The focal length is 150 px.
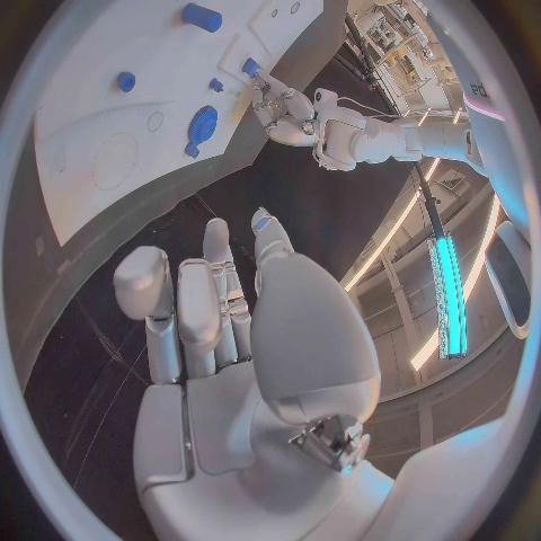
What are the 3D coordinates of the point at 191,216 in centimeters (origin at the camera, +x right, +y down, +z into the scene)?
(-49.8, -28.8, 93.0)

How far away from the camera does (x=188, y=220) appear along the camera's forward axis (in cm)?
91.2

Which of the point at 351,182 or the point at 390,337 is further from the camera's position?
the point at 390,337

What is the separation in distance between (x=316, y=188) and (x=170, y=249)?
3.437ft

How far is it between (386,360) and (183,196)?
315.0cm

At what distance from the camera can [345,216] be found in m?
1.147

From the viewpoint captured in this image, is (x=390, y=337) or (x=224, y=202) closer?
(x=224, y=202)

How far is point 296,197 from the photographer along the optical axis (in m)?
1.075

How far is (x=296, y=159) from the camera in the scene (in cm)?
94.9

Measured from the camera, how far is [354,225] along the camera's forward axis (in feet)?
3.869

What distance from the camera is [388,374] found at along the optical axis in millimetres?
1865

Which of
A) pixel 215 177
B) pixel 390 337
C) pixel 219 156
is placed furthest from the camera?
pixel 390 337

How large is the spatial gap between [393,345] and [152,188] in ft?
10.486

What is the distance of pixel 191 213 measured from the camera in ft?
3.059

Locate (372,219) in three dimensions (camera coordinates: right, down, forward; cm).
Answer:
(98.1, -37.6, 116.0)

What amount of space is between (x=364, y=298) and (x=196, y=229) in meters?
3.168

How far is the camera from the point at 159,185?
23.1 centimetres

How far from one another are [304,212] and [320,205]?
136 mm

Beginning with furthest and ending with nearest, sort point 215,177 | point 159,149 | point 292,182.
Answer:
point 292,182 → point 215,177 → point 159,149

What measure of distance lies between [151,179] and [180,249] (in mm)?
710

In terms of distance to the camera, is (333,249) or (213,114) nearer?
(213,114)

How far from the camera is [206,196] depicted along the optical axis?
102.2 cm

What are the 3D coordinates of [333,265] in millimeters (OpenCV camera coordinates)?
(626, -37, 1324)
